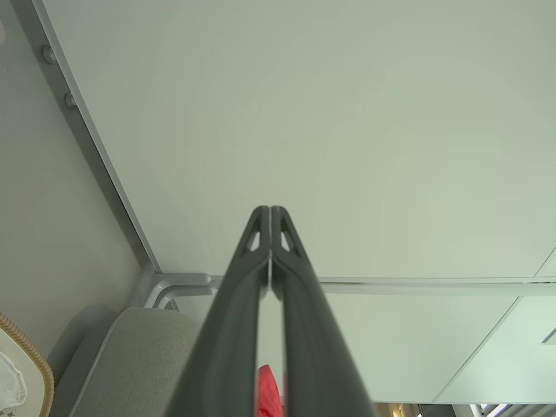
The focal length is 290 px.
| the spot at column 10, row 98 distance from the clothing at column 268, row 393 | 782 mm |
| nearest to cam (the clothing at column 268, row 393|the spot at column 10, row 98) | the spot at column 10, row 98 |
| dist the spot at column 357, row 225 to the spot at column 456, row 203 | 225 mm |
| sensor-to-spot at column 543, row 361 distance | 1047 mm |
